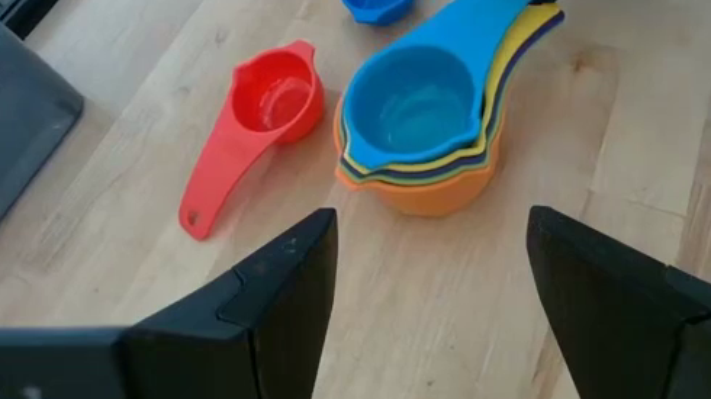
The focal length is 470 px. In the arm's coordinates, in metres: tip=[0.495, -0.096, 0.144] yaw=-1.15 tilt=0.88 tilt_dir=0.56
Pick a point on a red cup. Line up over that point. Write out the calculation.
Red cup: pixel (274, 103)
Going straight down, the gripper lands at: (464, 334)
Offset right in the picture ≈ -0.116 m
Offset up in the picture ≈ 0.150 m
Picture right, in the arm's axes = (cos(yaw), sin(yaw)) = (cos(-1.15), sin(-1.15)) = (0.408, -0.913)
Picture up, in the arm's axes = (-sin(yaw), cos(yaw)) = (0.913, 0.408)
Move = offset right · picture right + offset up · picture up = -0.116 · (0.408, -0.913) + 0.150 · (0.913, 0.408) = (0.090, 0.167) m
New position = tip + move = (0.495, -0.096) + (0.090, 0.167) = (0.585, 0.071) m
Distance to move = √(0.090² + 0.167²) = 0.190 m
Lined up before the move (within 0.02 m)? 0.190 ≥ 0.02, so no
